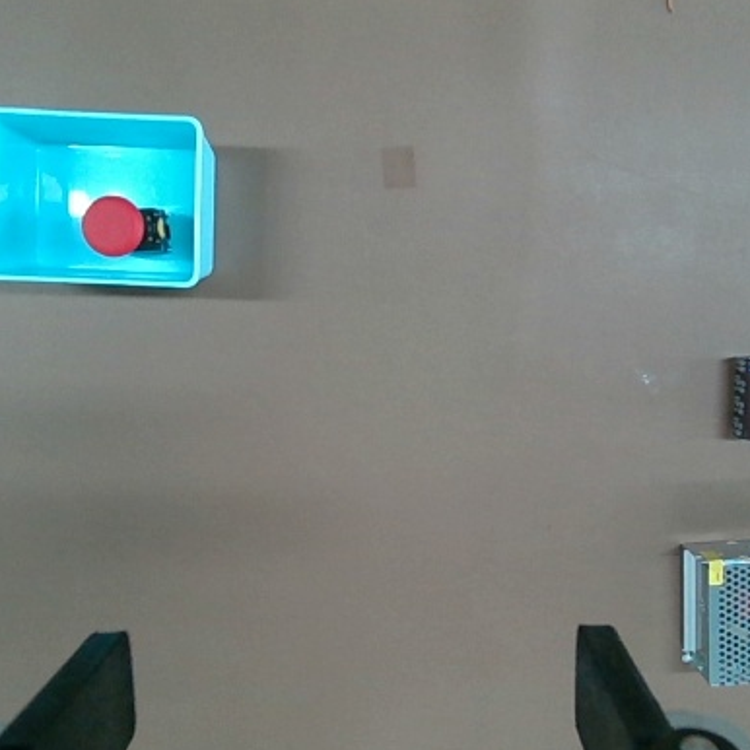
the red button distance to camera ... 18.6 inches
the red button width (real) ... 1.5 inches
